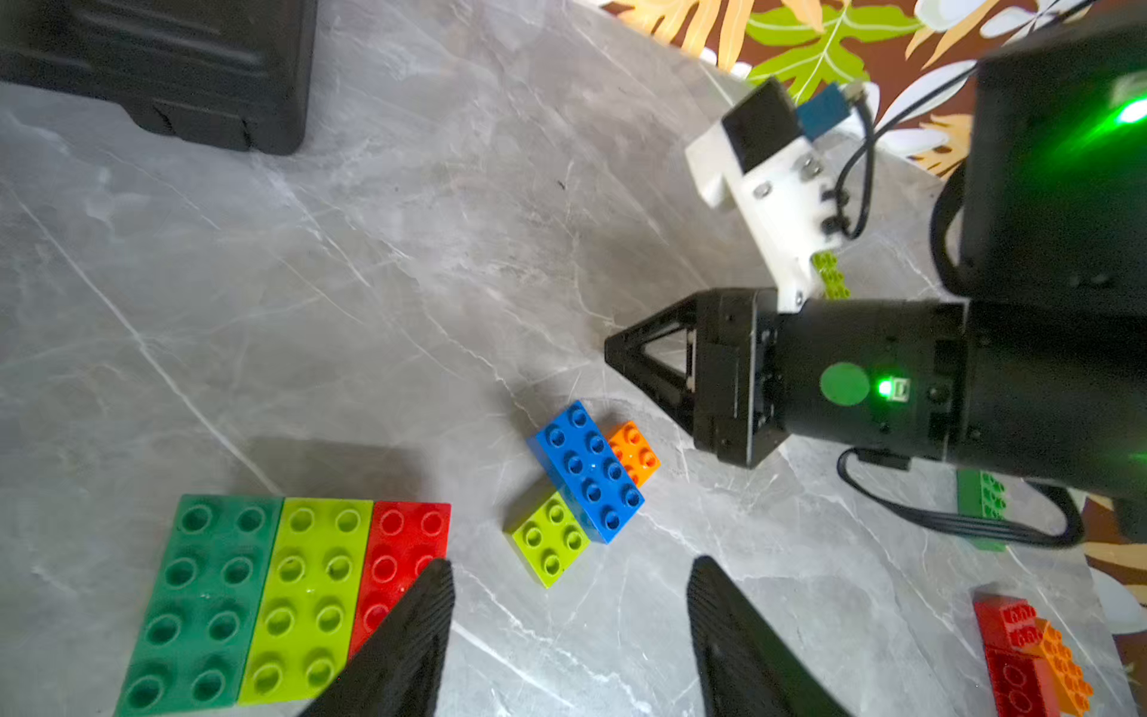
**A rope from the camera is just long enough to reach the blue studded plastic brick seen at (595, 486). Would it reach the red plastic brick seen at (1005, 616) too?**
no

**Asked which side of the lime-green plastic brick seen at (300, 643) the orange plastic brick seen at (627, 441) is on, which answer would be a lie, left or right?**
left

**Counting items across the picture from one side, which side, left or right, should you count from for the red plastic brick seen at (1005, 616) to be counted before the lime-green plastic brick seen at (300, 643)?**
right

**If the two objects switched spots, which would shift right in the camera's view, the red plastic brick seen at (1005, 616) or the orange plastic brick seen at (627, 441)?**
the orange plastic brick

